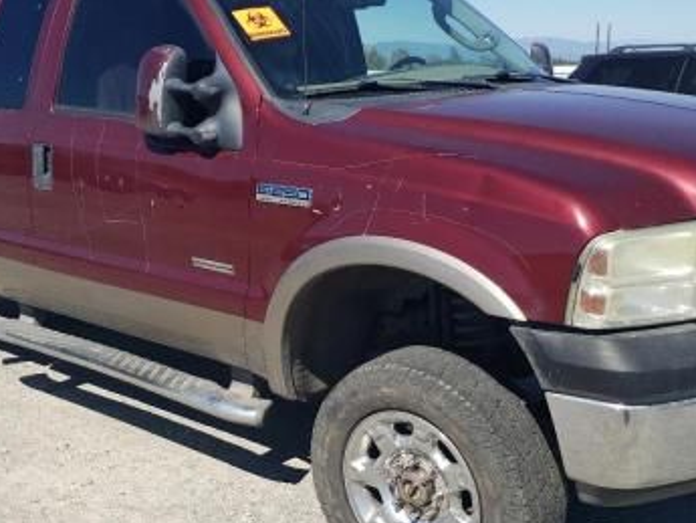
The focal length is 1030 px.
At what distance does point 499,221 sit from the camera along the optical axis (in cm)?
292

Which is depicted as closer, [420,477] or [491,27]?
[420,477]

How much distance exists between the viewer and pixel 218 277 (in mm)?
3757

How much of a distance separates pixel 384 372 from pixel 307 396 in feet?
1.80

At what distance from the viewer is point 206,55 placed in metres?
3.85

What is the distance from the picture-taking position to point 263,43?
379 cm

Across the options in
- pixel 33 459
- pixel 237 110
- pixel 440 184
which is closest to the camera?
pixel 440 184

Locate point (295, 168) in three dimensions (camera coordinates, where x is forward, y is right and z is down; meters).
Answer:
(3.44, -0.18, -0.31)

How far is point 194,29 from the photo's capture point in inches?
153

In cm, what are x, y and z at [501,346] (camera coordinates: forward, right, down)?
(358, 53, 29)

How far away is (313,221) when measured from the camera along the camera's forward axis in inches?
134

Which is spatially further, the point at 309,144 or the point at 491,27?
the point at 491,27

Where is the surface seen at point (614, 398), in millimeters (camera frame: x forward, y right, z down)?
(2742, 710, 365)

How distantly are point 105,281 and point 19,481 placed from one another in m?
0.89

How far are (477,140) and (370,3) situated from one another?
145cm

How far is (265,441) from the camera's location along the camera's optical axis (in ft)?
15.1

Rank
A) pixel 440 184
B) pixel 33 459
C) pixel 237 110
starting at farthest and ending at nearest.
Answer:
1. pixel 33 459
2. pixel 237 110
3. pixel 440 184

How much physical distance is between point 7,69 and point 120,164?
108cm

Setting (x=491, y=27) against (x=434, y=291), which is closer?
(x=434, y=291)

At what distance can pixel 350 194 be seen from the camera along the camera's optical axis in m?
3.28

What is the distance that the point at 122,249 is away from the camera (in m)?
4.13

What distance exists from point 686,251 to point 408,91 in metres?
1.37

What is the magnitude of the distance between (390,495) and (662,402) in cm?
105
